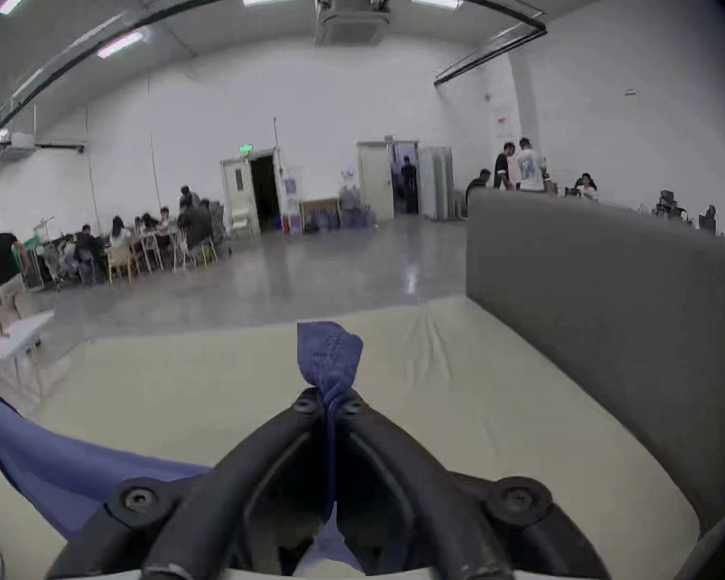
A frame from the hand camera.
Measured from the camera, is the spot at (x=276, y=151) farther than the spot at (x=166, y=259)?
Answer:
Yes.
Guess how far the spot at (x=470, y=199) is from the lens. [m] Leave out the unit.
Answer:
1.08
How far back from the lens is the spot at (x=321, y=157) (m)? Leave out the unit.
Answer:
6.10
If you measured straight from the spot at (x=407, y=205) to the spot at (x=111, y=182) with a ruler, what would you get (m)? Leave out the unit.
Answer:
8.73
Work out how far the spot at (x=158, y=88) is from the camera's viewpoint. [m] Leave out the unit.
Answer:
4.26
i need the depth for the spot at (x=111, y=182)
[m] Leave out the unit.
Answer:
4.81
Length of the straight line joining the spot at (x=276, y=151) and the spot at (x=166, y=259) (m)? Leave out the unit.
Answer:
3.67
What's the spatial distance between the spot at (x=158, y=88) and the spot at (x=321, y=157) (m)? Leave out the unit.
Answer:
5.09
